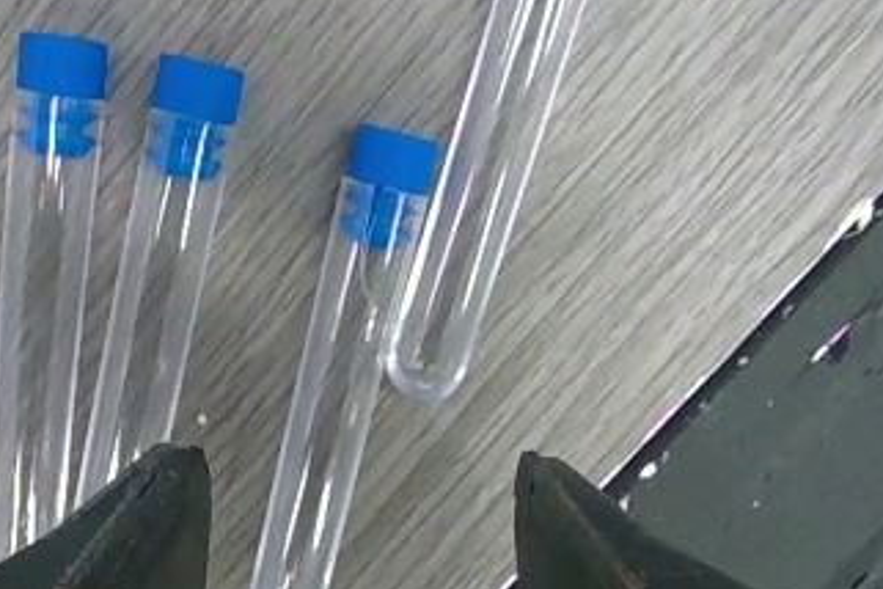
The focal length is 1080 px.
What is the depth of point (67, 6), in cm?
16.1
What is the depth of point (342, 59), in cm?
16.4
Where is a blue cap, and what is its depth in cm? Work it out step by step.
Pixel: (59, 64)
Edges: (16, 59), (109, 71)
Size in pixels = sqrt((109 - 16)**2 + (71 - 59)**2) = 94 px
Real size ~ 1.3 cm
Distance = focal length * real size / size in pixels = 1080 * 1.3 / 94 = 14.9 cm
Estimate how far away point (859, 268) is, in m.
0.174
